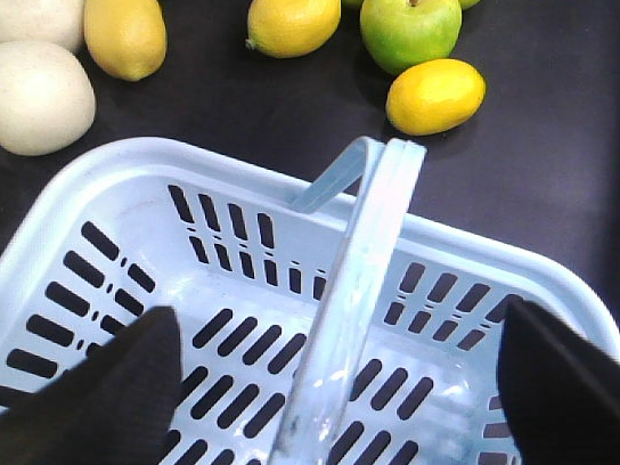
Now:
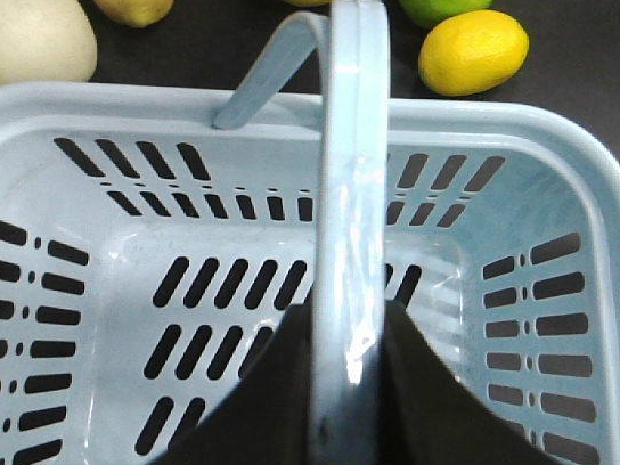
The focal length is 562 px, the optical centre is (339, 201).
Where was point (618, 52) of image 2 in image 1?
[570, 92]
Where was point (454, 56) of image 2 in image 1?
[416, 101]
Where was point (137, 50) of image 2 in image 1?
[132, 101]
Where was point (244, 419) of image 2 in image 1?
on the gripper
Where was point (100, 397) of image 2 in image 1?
hidden
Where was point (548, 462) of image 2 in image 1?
on the gripper
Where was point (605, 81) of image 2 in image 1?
[558, 118]
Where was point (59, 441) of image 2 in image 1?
hidden
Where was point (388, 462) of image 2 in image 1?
on the gripper
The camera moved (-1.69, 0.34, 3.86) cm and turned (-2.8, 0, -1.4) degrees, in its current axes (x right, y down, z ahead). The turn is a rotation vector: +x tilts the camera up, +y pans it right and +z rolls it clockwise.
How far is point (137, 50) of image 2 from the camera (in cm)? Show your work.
Match in image 1: (132, 101)
Lens distortion: small
With the camera's turn undone = (132, 101) rotated by (2.8, 0, 1.4) degrees = (133, 67)
Shift in y = 67 - 50 = 17 px
Pixels from centre = 67 - 201 = -134 px
Depth = (focal length * move down - pixels from centre * move ahead) / shift = (562 * 0.34 - (-134) * 3.86) / 17 = (191.08 - (-517.24)) / 17 = 708.32 / 17 = 41.7 cm
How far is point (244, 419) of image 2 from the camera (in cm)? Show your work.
Match in image 1: it moves with the camera, so can't triangulate
Depth by eye: about 7.5 cm
